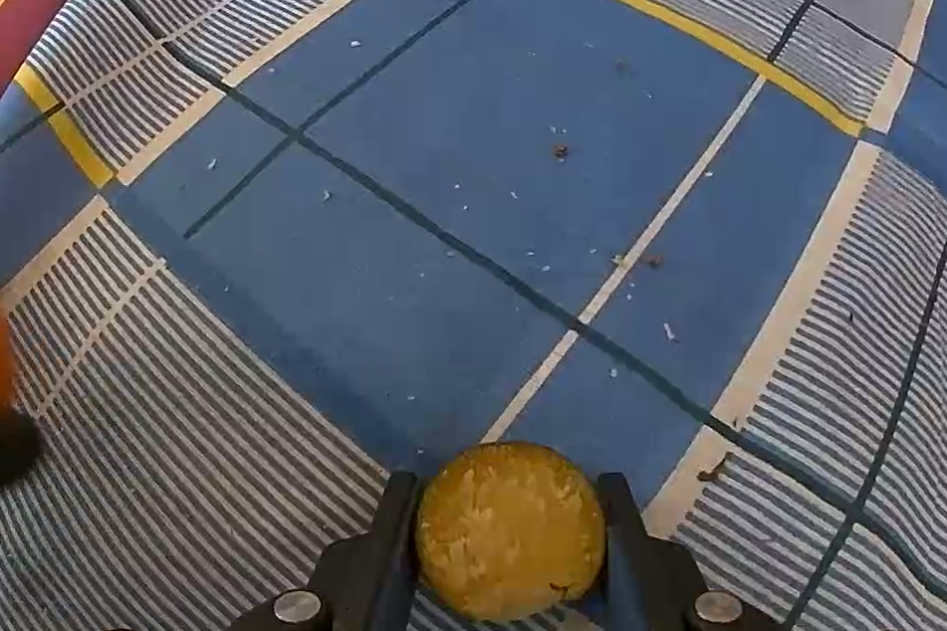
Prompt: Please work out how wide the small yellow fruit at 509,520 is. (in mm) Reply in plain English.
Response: The small yellow fruit at 509,520 measures 33 mm across.

